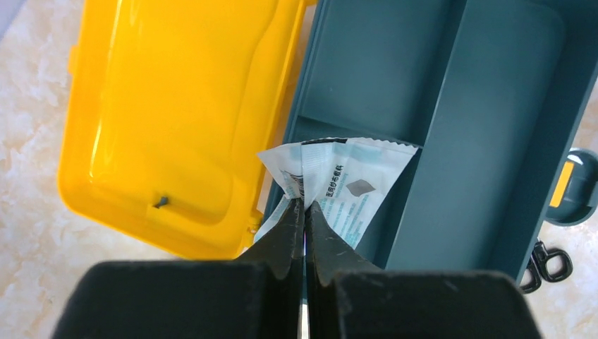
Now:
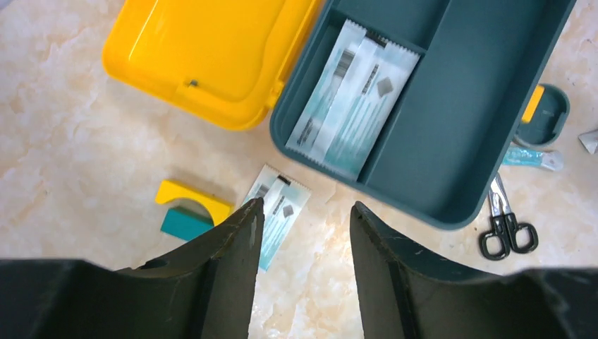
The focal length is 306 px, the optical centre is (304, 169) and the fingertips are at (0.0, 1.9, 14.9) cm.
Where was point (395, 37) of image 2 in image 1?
[374, 135]
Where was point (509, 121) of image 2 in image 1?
[535, 208]
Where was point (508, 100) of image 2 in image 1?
[526, 183]
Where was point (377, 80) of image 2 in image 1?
[346, 183]
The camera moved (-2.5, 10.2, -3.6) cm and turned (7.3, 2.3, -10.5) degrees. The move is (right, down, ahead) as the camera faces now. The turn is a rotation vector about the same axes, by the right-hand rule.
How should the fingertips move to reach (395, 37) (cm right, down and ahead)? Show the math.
In image 1: (374, 135)
Lens distortion: small
With the camera's turn undone = (374, 135) rotated by (-7.3, -2.3, 10.5) degrees = (362, 186)
Parallax in y = 186 - 37 = 149 px
Pixels from centre = 186 - 169 = 17 px
Depth = (focal length × move down - pixels from centre × move ahead) / parallax = (306 × 10.2 - 17 × (-3.6)) / 149 = (3121.2 - (-61.2)) / 149 = 3182.4 / 149 = 21.4 cm
Right of the camera = (x - centre x) × depth / focal length = (395 - 304) × 21.4 / 306 = 6.4 cm
Down from the camera = (y - centre y) × depth / focal length = (37 - 169) × 21.4 / 306 = -9.2 cm
From the fingertips = (right, down, depth) - fingertips = (6.4, -9.2, 21.4) - (0.0, 1.9, 14.9) = (6.4, -11.1, 6.5) cm
If I closed now, would that point be between the fingertips? no
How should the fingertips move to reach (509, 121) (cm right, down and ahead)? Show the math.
In image 1: (535, 208)
Lens distortion: small
With the camera's turn undone = (535, 208) rotated by (-7.3, -2.3, 10.5) degrees = (509, 288)
Parallax in y = 288 - 121 = 167 px
Pixels from centre = 288 - 169 = 119 px
Depth = (focal length × move down - pixels from centre × move ahead) / parallax = (306 × 10.2 - 119 × (-3.6)) / 167 = (3121.2 - (-428.4)) / 167 = 3549.6 / 167 = 21.3 cm
Right of the camera ≈ 14.5 cm
Down from the camera ≈ -3.4 cm
From the fingertips = (right, down, depth) - fingertips = (14.5, -3.4, 21.3) - (0.0, 1.9, 14.9) = (14.5, -5.3, 6.4) cm
If I closed now, would that point be between the fingertips? no
